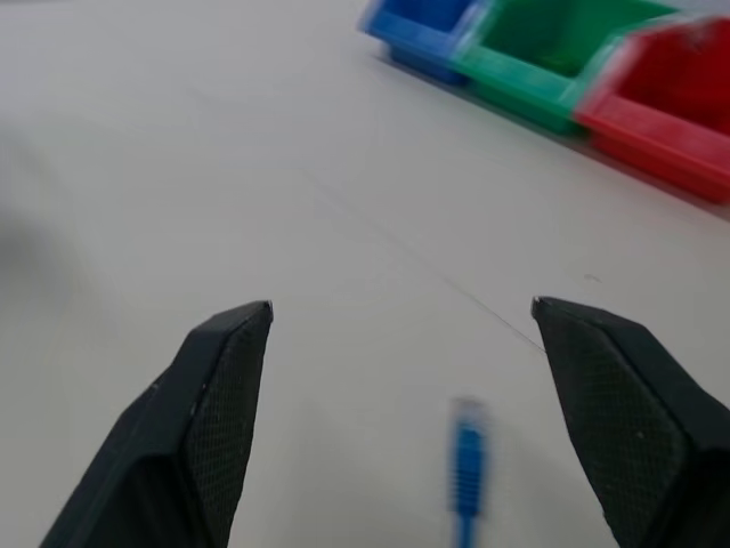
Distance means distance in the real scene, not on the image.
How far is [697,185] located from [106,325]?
0.35 meters

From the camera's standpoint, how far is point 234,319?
86 mm

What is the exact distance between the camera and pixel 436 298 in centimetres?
22.2

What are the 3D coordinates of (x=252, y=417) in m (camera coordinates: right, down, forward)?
(-0.020, 0.027, 0.084)

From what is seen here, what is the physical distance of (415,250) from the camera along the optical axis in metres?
0.25

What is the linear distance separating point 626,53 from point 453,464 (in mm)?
304

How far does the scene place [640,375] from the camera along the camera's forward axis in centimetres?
6.6

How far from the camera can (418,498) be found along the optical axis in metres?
0.14

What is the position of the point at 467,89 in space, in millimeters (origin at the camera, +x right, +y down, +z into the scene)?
(99, -168, 410)

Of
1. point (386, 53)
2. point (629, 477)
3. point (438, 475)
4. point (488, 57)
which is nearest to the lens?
point (629, 477)

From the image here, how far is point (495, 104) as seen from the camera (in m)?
0.39

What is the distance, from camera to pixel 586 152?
353mm

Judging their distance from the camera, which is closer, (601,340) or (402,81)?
(601,340)

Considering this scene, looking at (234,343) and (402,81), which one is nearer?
(234,343)

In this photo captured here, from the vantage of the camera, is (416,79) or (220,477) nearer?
(220,477)

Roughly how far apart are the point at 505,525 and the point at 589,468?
2.85 inches

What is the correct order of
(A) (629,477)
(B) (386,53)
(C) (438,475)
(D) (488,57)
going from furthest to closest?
(B) (386,53) > (D) (488,57) > (C) (438,475) > (A) (629,477)

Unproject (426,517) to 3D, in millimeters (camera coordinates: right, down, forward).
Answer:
(20, 75, 137)

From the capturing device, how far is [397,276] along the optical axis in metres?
0.23

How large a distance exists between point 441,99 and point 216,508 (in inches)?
15.64

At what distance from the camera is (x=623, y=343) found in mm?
72

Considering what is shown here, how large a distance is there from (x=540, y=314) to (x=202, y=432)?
0.243 feet

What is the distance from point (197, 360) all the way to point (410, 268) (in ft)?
0.58
